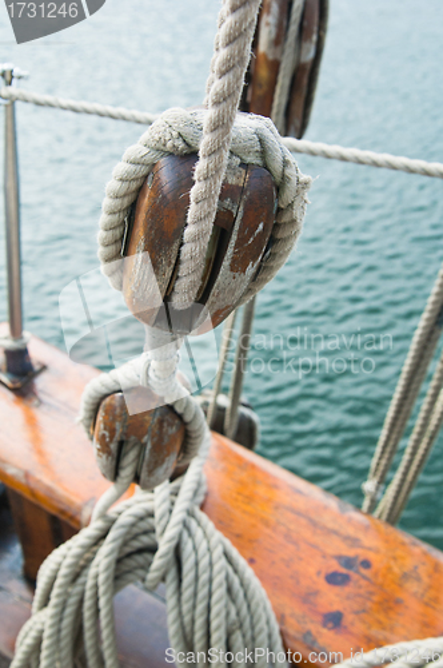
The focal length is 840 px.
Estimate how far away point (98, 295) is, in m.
0.822
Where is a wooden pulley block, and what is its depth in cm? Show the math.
Position in the image: (222, 249)
Edges: (142, 321), (250, 164)
Apparent size = √((250 - 142)² + (321 - 164)²) = 191 px
Real size ≈ 15.0 cm
Depth = focal length × real size / apparent size = 840 × 15.0 / 191 = 66.0 cm
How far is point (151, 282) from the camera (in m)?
0.674
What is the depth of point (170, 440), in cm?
90.6
